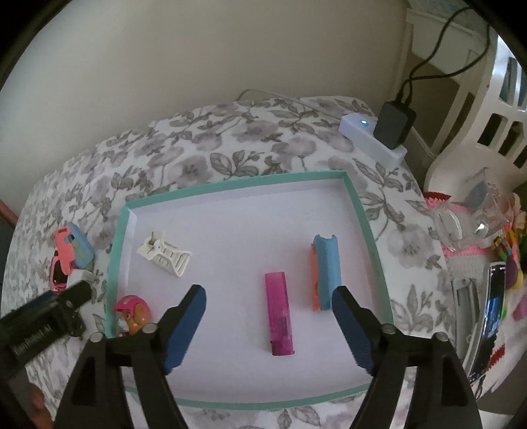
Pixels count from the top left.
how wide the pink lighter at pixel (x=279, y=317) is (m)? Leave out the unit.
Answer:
0.020
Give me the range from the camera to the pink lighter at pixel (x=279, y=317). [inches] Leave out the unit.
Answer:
6.9
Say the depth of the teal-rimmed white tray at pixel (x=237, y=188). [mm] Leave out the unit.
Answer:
235
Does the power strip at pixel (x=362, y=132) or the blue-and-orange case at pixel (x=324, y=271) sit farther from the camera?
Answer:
power strip
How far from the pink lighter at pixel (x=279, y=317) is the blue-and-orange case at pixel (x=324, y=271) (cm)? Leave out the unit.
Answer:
6.0
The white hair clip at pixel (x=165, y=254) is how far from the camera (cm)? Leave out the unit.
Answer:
18.3
